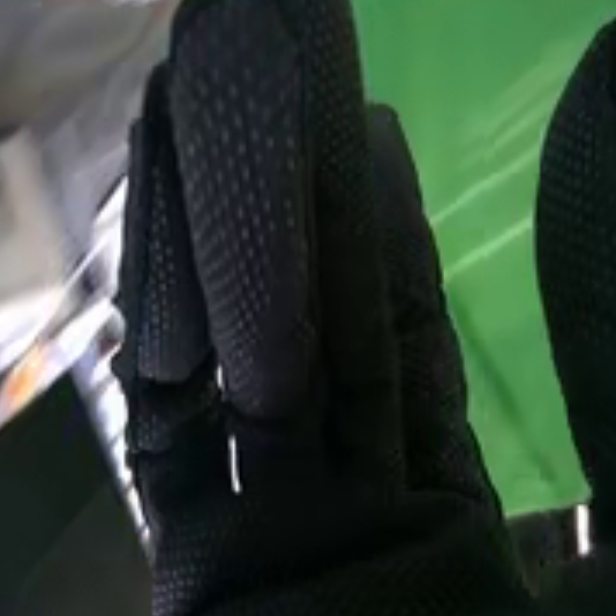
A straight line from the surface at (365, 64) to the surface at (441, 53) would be 24.3 centimeters long.
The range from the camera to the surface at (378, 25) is 118.2 centimeters.
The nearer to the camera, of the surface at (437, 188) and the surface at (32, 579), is the surface at (32, 579).
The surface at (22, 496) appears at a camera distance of 70.0 centimeters.
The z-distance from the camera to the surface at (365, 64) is 122.9 centimeters.
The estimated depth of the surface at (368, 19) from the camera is 119.4 centimeters.
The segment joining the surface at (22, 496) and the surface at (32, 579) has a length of 8.2 centimeters.
